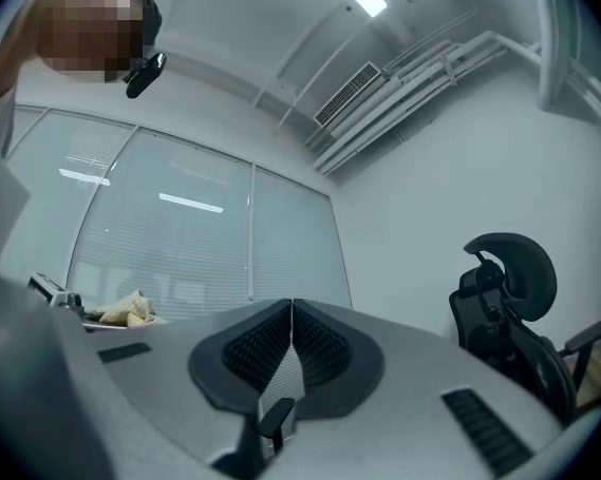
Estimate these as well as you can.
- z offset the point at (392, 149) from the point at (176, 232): 2.7ft
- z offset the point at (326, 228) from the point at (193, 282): 3.2ft
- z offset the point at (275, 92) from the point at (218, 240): 1.6ft
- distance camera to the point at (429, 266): 4.0ft
